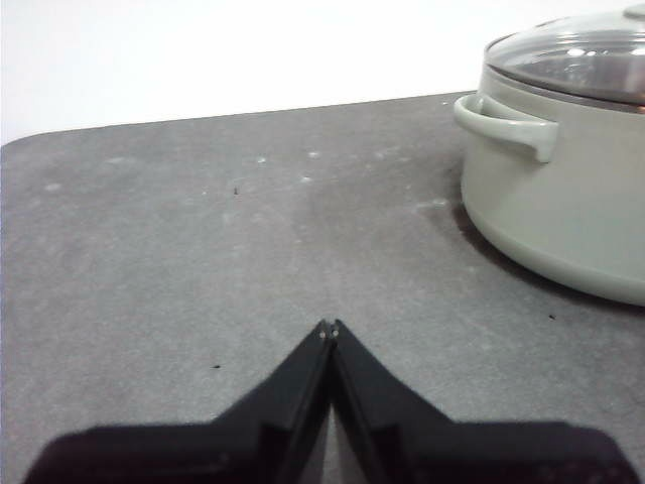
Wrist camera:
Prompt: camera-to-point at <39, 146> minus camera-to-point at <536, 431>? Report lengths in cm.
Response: About 58.4 cm.

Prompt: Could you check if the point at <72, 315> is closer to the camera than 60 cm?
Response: Yes.

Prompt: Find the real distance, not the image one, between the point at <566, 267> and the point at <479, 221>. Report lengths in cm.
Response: About 7.5 cm.

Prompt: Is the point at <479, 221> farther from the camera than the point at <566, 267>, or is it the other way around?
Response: The point at <479, 221>.

